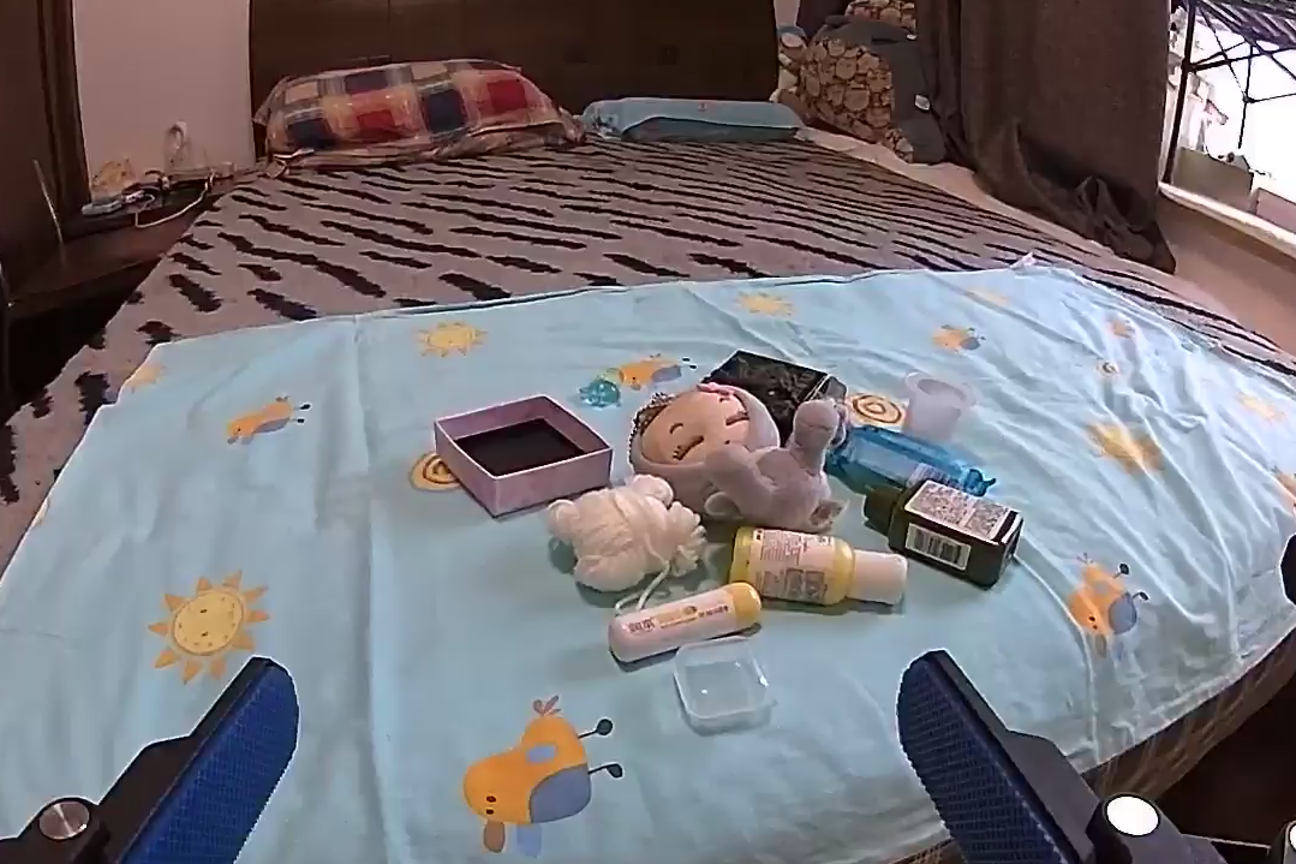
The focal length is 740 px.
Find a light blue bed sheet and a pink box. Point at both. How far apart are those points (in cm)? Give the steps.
Light blue bed sheet: pixel (251, 501), depth ≈ 40.1 cm
Pink box: pixel (565, 464), depth ≈ 39.5 cm
Offset in the image plane ≈ 18.8 cm
Depth offset = 40.1 - 39.5 = 0.6 cm
Total distance = sqrt(offset in the image plane^2 + depth offset^2) = sqrt(18.8^2 + 0.6^2) = 18.8 cm
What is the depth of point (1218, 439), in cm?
43.1
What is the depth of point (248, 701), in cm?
9.4
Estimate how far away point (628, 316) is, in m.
0.643
